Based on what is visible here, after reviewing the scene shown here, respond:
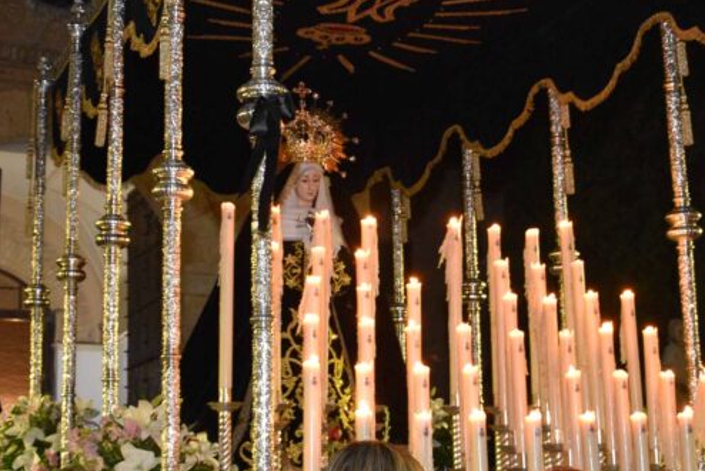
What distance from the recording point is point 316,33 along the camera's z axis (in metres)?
6.92

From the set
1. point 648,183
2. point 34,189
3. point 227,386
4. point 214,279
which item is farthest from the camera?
point 648,183

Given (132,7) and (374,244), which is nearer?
(374,244)

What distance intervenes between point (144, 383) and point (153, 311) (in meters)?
0.62

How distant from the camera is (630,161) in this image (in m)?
13.1

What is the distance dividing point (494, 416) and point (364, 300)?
85 cm

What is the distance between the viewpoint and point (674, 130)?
5997mm

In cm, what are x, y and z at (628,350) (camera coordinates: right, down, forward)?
(113, 47, 519)

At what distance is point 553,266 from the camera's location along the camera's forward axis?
24.2 ft

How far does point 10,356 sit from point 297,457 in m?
13.6

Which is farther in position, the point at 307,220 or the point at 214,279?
the point at 214,279

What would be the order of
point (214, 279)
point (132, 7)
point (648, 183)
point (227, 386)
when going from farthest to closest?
point (648, 183)
point (214, 279)
point (132, 7)
point (227, 386)

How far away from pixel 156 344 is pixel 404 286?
11.4 ft

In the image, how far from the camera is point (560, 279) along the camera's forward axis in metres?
7.08

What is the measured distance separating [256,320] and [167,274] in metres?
0.93

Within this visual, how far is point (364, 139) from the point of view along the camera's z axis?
7.79 meters

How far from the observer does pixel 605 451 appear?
4950 mm

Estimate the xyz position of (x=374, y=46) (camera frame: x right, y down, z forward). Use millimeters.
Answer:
(124, -1066, 7146)

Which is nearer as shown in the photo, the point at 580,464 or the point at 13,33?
the point at 580,464

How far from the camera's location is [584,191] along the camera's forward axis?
517 inches

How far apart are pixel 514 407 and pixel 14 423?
3.15 metres

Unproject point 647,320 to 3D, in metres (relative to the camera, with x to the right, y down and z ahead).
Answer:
(2.98, 0.86, 12.84)

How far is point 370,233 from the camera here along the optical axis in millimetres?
5052
